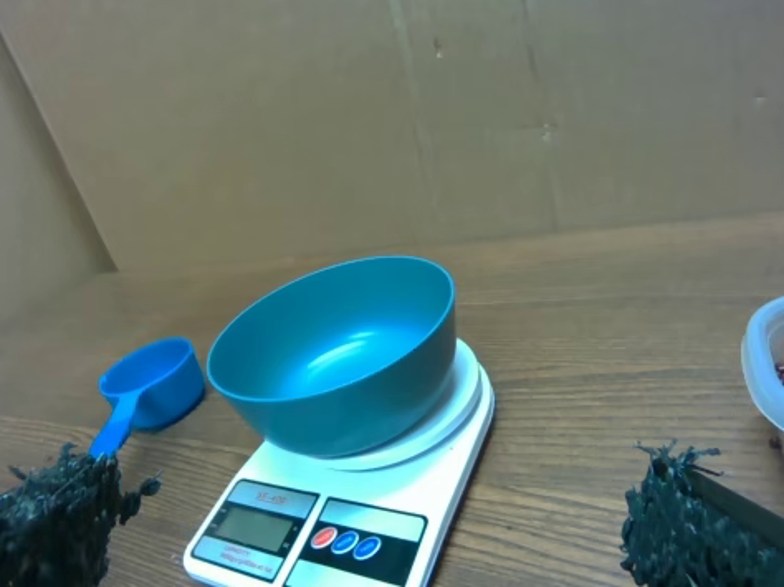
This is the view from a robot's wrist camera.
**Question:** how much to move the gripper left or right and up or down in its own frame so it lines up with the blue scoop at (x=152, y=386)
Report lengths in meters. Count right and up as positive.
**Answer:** (-0.200, -0.198)

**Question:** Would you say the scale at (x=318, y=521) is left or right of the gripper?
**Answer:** left

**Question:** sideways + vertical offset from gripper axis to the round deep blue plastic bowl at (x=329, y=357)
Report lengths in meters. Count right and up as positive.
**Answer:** (-0.043, -0.154)

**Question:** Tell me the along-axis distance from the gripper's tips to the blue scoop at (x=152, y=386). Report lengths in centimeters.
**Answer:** 31.0

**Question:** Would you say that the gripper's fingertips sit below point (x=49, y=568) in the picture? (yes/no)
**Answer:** No.

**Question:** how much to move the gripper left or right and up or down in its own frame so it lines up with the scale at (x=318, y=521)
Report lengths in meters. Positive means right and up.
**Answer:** (-0.038, -0.183)

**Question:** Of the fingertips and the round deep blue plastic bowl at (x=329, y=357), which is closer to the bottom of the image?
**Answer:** The fingertips.

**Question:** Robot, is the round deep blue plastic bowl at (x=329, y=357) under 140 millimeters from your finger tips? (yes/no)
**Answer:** No.

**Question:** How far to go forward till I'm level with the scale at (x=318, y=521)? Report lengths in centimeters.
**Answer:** 15.5

